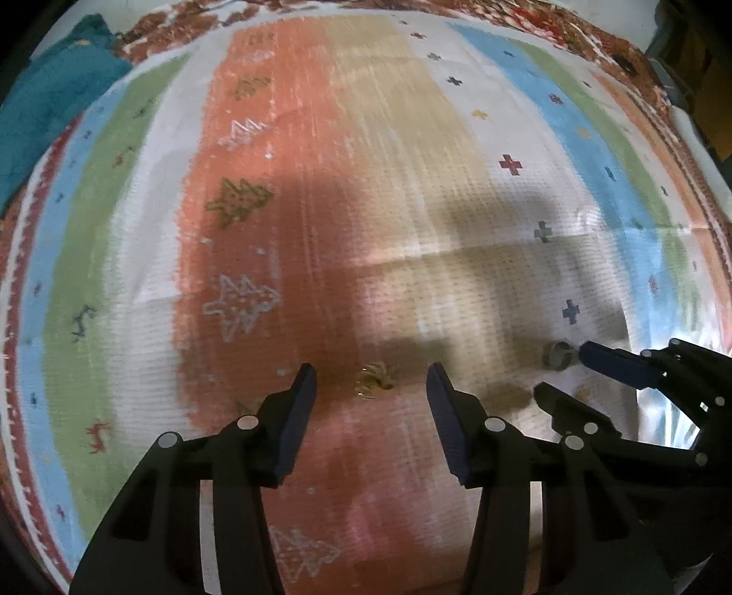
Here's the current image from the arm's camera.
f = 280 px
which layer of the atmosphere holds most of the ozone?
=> the stratosphere
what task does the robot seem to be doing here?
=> reaching to pick up a small object
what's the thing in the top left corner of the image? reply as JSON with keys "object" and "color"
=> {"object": "pillow or folded fabric", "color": "teal"}
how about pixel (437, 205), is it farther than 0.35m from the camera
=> No
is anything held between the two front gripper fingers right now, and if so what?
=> nothing, the fingers are open
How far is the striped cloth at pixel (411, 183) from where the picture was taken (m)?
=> 0.162m
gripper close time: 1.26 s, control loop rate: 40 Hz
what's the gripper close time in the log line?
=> The gripper close time is 1.26 s.
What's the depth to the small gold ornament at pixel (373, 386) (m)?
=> 0.130m
